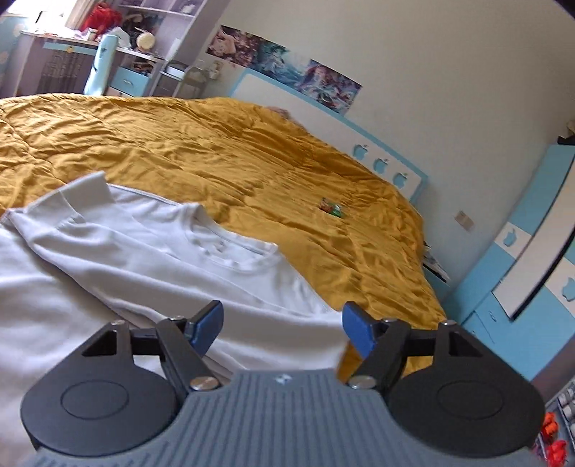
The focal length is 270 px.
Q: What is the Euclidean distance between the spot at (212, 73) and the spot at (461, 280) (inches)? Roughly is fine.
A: Approximately 105 in
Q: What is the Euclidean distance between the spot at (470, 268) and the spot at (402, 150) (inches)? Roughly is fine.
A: Approximately 45 in
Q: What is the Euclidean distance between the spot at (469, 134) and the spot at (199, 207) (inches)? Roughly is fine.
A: Approximately 79 in
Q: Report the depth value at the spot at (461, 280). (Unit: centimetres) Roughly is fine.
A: Approximately 192 cm
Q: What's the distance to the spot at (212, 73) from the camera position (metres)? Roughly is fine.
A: Approximately 1.78 m
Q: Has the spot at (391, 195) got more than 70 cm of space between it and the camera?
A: Yes
